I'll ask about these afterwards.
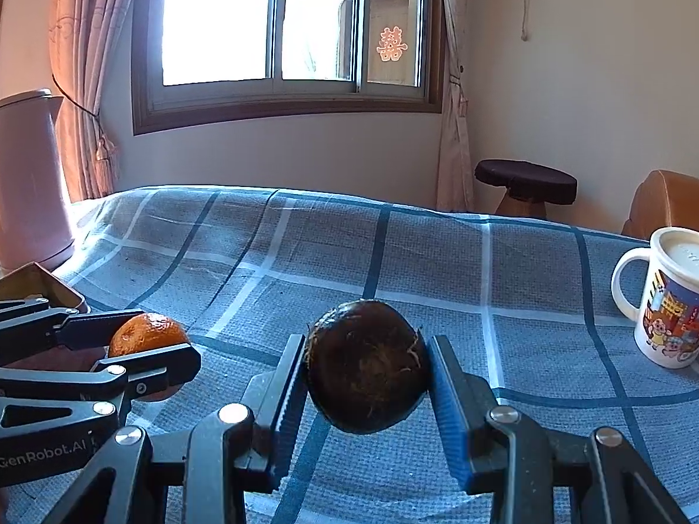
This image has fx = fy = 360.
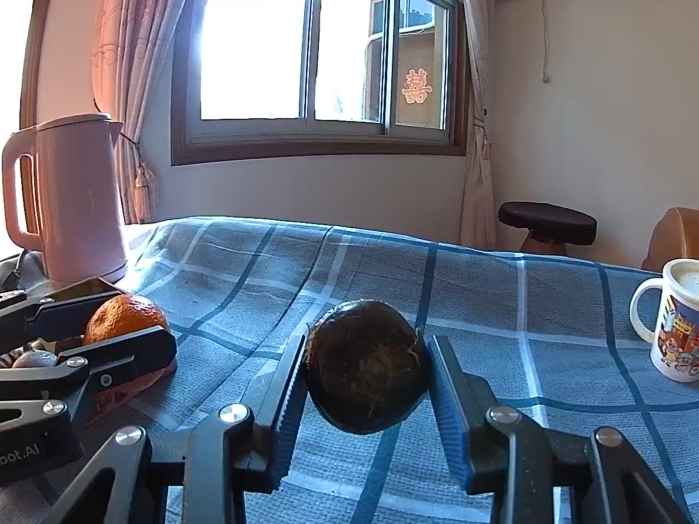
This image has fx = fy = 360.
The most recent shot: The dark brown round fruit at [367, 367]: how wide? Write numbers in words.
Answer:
four centimetres
